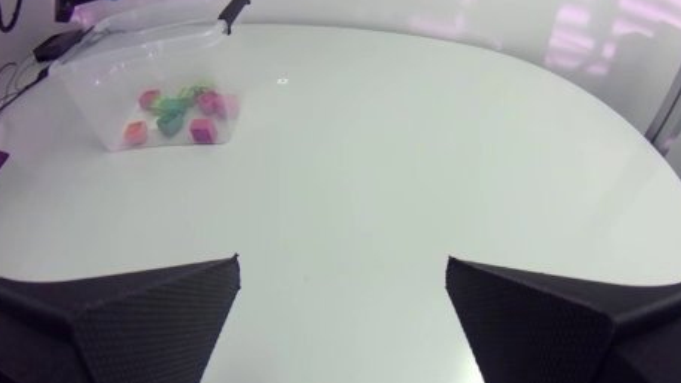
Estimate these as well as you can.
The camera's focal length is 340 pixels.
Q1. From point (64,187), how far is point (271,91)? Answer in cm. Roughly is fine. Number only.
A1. 39

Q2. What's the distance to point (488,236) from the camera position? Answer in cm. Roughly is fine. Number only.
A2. 36

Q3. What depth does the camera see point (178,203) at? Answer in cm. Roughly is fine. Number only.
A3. 39

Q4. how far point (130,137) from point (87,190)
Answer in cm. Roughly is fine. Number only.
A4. 11

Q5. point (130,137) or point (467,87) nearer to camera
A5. point (130,137)

